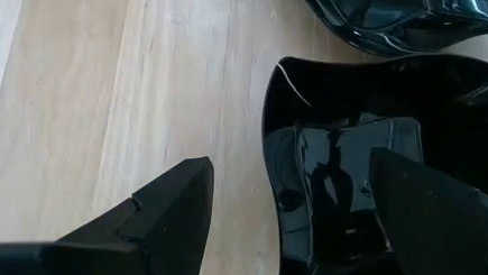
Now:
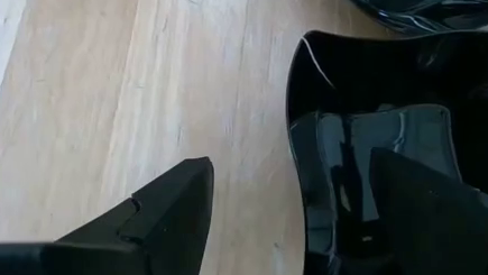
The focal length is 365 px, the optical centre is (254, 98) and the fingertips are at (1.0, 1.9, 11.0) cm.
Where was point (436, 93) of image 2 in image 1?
[408, 109]
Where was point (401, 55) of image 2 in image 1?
[374, 76]
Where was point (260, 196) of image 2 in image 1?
[243, 209]
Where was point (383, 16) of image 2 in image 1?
[357, 36]
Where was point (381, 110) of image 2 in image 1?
[359, 124]
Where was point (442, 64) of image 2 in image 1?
[413, 83]
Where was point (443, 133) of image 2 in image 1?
[414, 144]
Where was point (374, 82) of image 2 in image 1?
[346, 103]
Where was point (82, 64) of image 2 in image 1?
[72, 85]
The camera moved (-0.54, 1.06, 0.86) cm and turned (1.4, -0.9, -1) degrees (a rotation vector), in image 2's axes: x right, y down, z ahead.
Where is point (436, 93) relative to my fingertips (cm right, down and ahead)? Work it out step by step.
In image 1: (408, 109)
Lens distortion: small
Corrected for the turn = (408, 109) rotated by (-1.4, 0.9, 1) degrees = (415, 121)
Shift in y = 121 - 93 = 28 px
Pixels from centre = 121 - 98 = 23 px
Depth = (focal length * move down - pixels from centre * move ahead) / shift = (365 * 1.06 - 23 * 0.86) / 28 = (386.9 - 19.78) / 28 = 367.12 / 28 = 13.1 cm
Right of the camera = (x - centre x) * depth / focal length = (436 - 254) * 13.1 / 365 = 6.5 cm
Down from the camera = (y - centre y) * depth / focal length = (93 - 98) * 13.1 / 365 = -0.2 cm
Offset = (right, down, depth) - fingertips = (6.5, -0.2, 13.1) - (1.0, 1.9, 11.0) = (5.5, -2.1, 2.1) cm
Between the fingers? no
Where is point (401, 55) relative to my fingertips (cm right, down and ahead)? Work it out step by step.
In image 1: (374, 76)
Lens distortion: small
Corrected for the turn = (374, 76) rotated by (-1.4, 0.9, 1) degrees = (381, 87)
Shift in y = 87 - 55 = 32 px
Pixels from centre = 87 - 98 = -11 px
Depth = (focal length * move down - pixels from centre * move ahead) / shift = (365 * 1.06 - (-11) * 0.86) / 32 = (386.9 - (-9.46)) / 32 = 396.36 / 32 = 12.4 cm
Right of the camera = (x - centre x) * depth / focal length = (401 - 254) * 12.4 / 365 = 5.0 cm
Down from the camera = (y - centre y) * depth / focal length = (55 - 98) * 12.4 / 365 = -1.5 cm
Offset = (right, down, depth) - fingertips = (5.0, -1.5, 12.4) - (1.0, 1.9, 11.0) = (4.0, -3.4, 1.4) cm
Between the fingers? no
